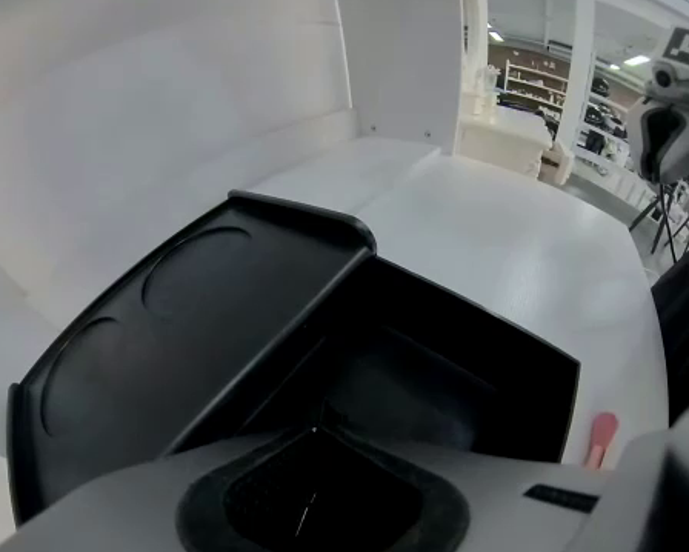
Is the spot at pixel column 351, row 434 farther from the camera than the box at column 445, row 379? Format: JSON

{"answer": false}

Is the spot at pixel column 272, row 276 farther from the camera than the spot at pixel column 114, row 223? Format: JSON

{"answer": false}

Is the spot at pixel column 443, row 231 farther from the camera than the spot at pixel column 246, row 332? Format: JSON

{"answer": true}

depth from camera for the spot at pixel column 236, row 342
Report lengths in centimeters. Format: JSON

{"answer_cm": 9.1}

how far apart the spot at pixel column 351, row 434 and the box at column 445, row 379
Report lengths in centimeters. Format: JSON

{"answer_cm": 8.0}

Camera-to-spot at pixel column 199, row 365 range (centimeters)? Format: JSON

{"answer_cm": 8.3}

